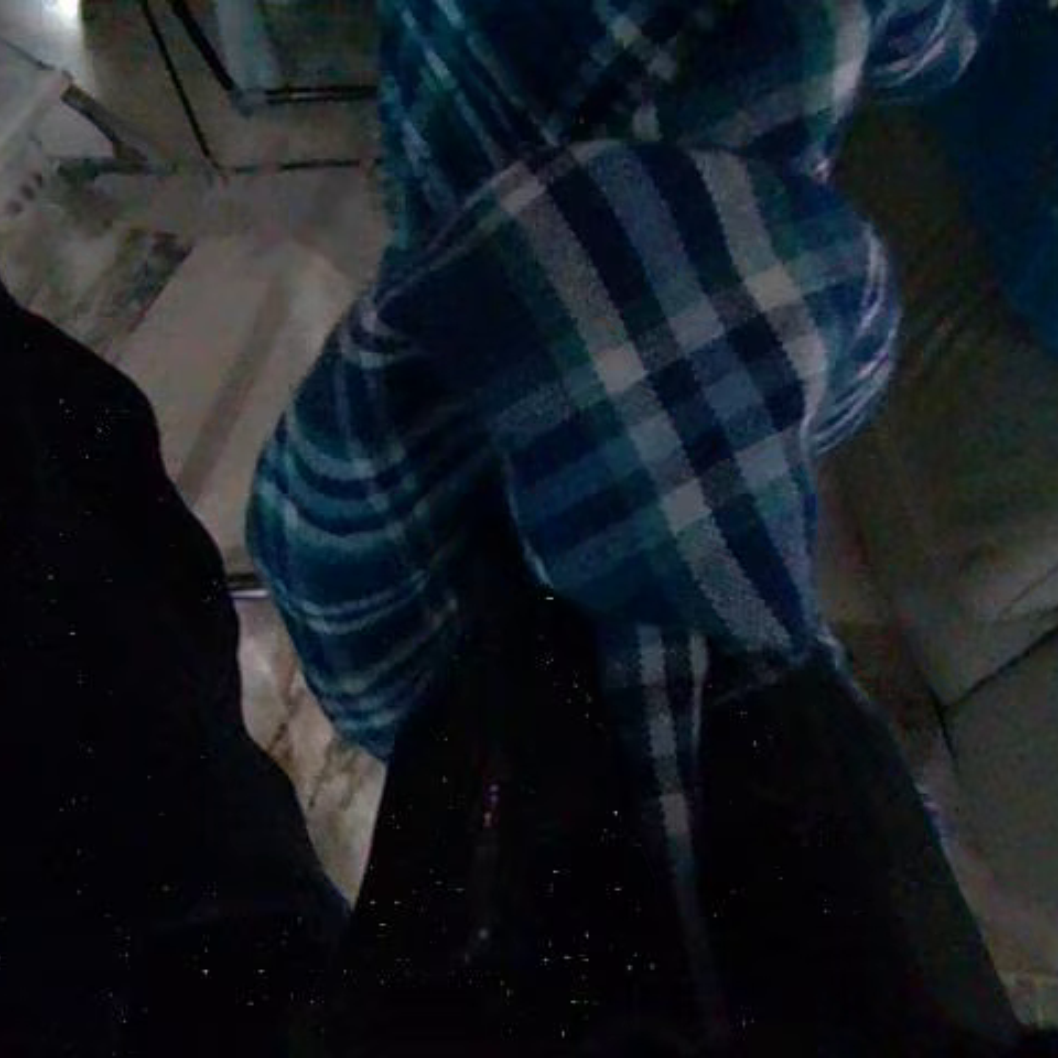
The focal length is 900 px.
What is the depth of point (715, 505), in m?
0.061
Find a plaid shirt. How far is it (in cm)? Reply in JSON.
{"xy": [611, 342], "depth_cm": 6.0}
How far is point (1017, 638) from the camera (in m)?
0.489
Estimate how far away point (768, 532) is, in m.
0.061
